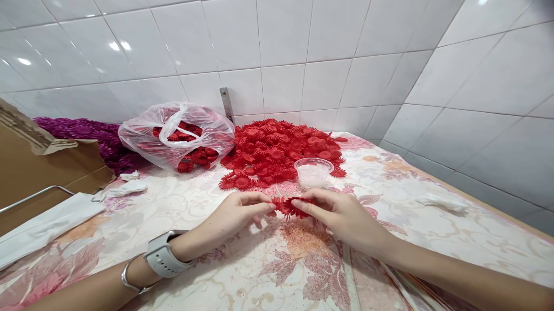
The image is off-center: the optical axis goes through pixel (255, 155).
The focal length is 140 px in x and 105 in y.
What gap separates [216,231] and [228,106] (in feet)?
1.835

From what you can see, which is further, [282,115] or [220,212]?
[282,115]

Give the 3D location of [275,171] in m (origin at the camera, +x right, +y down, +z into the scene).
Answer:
(0.046, 0.048, 0.318)

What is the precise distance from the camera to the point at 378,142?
65.4cm

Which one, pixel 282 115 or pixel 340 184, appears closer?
pixel 340 184

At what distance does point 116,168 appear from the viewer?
39.9 cm

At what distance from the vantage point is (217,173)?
370 mm

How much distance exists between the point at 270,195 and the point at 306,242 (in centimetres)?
11.3

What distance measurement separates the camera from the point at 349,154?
410mm

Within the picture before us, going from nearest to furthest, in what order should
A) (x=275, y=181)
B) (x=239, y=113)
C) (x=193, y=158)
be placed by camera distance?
(x=275, y=181) → (x=193, y=158) → (x=239, y=113)

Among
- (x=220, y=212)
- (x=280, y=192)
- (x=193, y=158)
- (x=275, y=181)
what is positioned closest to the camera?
(x=220, y=212)

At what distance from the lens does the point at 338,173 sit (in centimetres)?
32.4

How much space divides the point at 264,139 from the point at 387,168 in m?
0.317

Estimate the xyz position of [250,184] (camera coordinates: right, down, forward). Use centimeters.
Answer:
(-1.1, 8.4, 31.0)

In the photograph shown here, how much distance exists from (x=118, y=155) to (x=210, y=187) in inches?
13.80

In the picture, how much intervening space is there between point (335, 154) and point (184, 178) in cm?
41.6

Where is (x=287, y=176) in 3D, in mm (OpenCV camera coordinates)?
(72, 61, 314)

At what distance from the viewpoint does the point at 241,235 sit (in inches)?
8.25

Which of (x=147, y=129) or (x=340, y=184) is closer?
(x=340, y=184)

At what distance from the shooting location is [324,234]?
198 millimetres

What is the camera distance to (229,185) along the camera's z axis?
1.039ft

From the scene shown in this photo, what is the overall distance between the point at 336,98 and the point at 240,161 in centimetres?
49.7

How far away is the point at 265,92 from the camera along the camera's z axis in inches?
20.30
